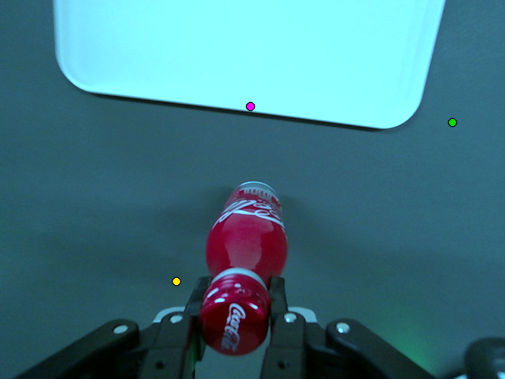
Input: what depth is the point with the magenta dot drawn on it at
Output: Roughly 12.9 inches.
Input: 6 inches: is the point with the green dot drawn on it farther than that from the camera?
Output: Yep.
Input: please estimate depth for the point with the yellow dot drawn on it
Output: Roughly 15.2 inches.
